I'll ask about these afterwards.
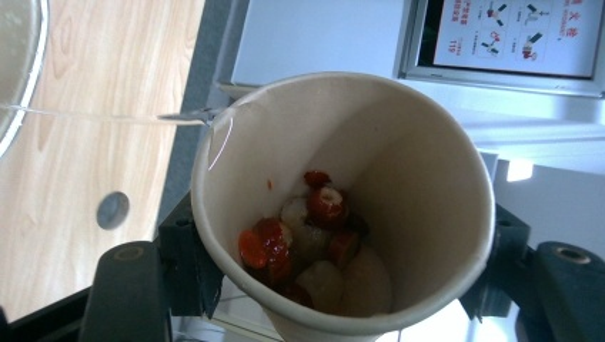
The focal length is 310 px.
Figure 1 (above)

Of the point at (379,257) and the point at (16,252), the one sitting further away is the point at (16,252).
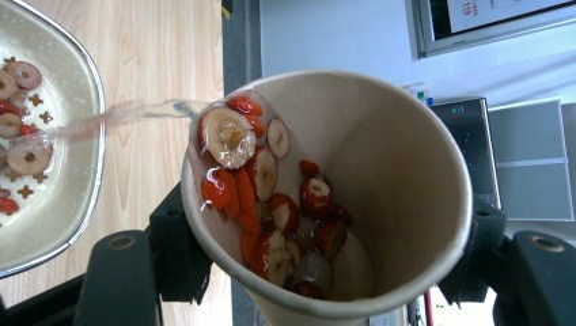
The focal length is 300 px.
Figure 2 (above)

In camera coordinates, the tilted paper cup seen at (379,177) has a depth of eleven centimetres.
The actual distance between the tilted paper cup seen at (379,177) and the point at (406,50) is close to one hundred forty-three centimetres.
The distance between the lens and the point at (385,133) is ten centimetres.
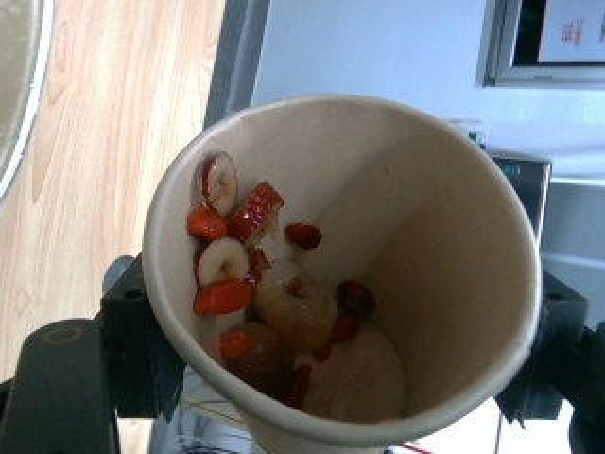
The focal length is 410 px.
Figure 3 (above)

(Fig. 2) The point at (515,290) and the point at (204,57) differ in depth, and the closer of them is the point at (515,290).
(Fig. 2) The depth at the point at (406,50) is one hundred thirty-four centimetres.
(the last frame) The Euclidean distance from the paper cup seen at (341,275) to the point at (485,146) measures one hundred sixty-two centimetres.
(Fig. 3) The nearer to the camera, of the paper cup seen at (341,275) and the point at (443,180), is the point at (443,180).
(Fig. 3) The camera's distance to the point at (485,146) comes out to one hundred fifty-eight centimetres.
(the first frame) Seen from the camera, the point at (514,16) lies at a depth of one hundred twenty-seven centimetres.
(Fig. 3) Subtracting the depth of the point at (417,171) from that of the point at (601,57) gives one hundred ten centimetres.
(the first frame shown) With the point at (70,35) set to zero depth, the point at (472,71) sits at one hundred centimetres.
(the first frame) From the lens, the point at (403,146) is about ten centimetres away.
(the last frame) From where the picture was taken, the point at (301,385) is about ten centimetres away.
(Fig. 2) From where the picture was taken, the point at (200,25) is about forty-eight centimetres away.
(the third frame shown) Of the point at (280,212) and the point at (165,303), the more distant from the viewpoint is the point at (280,212).
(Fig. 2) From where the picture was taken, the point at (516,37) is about one hundred fifteen centimetres away.
